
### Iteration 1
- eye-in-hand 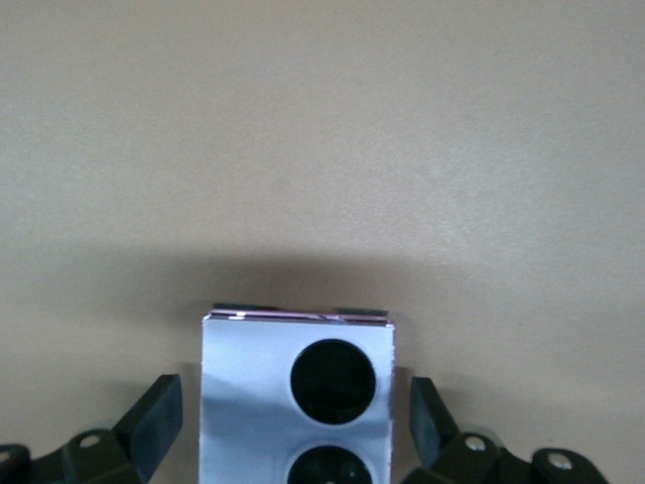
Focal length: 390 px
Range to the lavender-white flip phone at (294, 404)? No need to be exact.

0.14 m


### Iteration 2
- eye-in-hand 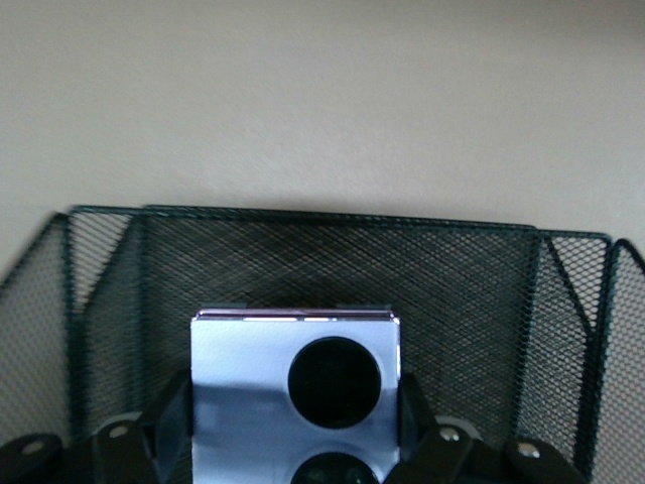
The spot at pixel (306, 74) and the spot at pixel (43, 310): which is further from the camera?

The spot at pixel (306, 74)

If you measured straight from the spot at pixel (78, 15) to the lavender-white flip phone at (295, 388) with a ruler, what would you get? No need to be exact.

0.24 m

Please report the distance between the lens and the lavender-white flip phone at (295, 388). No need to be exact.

0.13 m

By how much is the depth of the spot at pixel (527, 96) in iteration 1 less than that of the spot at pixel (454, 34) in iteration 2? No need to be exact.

0.07 m

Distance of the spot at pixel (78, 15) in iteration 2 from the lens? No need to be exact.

0.22 m

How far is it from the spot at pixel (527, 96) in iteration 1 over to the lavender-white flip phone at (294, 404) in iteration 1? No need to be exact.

0.15 m

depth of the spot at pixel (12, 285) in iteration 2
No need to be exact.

0.14 m

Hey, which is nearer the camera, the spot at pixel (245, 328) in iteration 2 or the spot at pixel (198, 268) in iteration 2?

The spot at pixel (245, 328) in iteration 2

